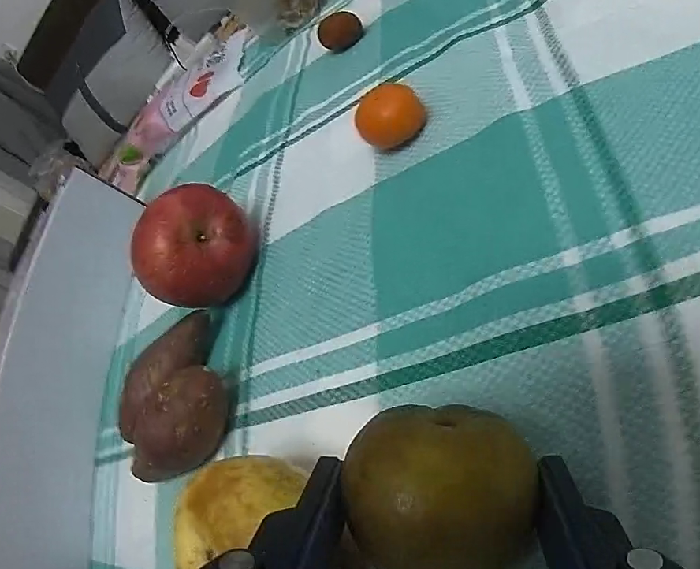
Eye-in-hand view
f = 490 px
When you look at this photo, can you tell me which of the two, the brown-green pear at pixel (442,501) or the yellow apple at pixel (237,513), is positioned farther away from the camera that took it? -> The yellow apple
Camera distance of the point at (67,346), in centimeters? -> About 35.7 cm
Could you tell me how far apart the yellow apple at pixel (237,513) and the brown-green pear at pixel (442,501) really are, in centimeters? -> About 6.4 cm
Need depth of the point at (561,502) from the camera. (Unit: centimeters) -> About 8.2 cm
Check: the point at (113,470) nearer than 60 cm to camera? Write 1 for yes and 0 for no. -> 1
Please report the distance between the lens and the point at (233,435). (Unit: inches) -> About 8.5 in
